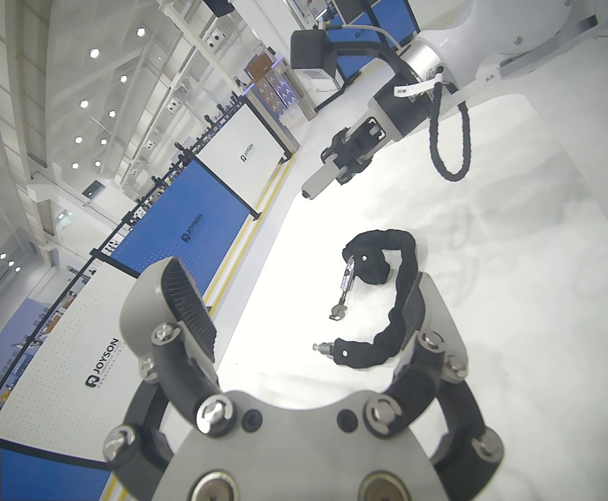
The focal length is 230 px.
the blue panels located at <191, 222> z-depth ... 2.54 meters
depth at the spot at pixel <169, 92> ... 4.18 meters
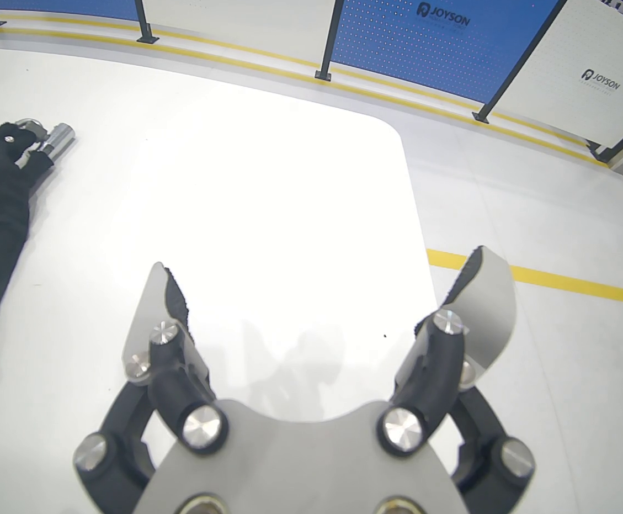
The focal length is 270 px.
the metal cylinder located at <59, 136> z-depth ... 0.26 meters
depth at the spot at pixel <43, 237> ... 0.21 meters
